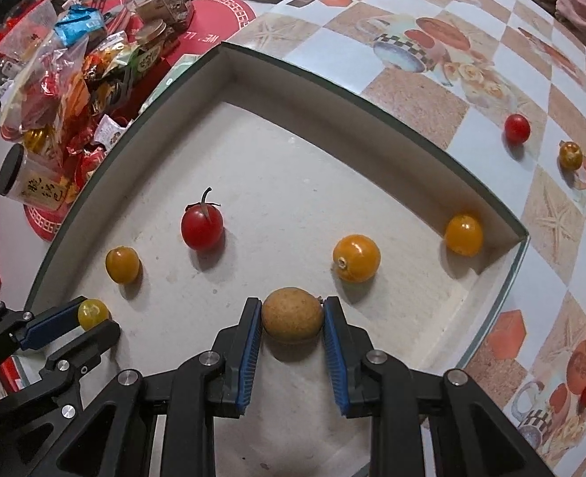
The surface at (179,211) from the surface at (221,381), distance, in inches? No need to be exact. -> 4 in
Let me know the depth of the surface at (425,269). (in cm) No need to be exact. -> 13 cm
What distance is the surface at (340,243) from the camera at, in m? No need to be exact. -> 0.12 m
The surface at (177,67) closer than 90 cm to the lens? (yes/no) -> yes
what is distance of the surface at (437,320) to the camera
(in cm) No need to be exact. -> 12 cm
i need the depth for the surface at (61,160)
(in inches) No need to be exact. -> 15 in
